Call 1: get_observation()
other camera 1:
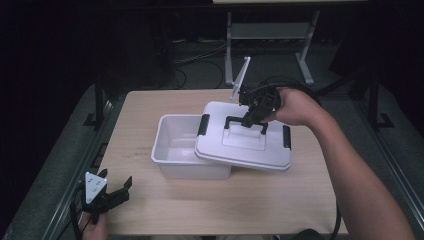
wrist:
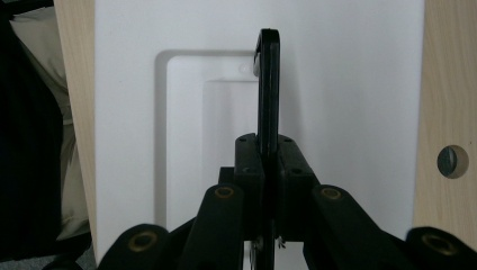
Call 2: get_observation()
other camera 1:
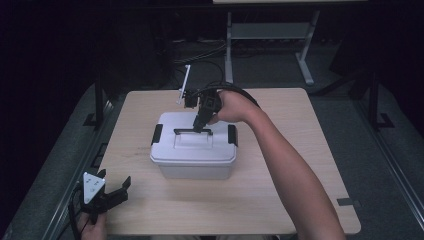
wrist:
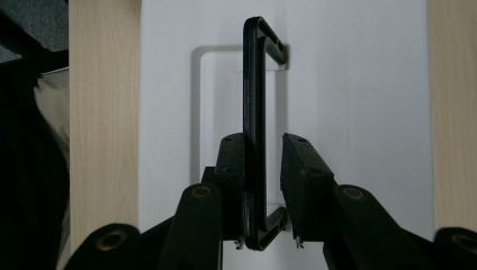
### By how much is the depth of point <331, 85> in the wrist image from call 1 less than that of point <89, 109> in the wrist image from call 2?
17.9 centimeters

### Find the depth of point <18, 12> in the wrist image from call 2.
104.2 centimeters

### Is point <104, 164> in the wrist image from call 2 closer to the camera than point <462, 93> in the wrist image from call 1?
yes

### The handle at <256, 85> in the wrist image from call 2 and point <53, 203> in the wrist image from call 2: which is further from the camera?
point <53, 203> in the wrist image from call 2

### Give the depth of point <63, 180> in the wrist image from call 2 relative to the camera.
37.5 centimeters

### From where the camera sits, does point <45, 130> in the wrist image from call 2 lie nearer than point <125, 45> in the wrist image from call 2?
no

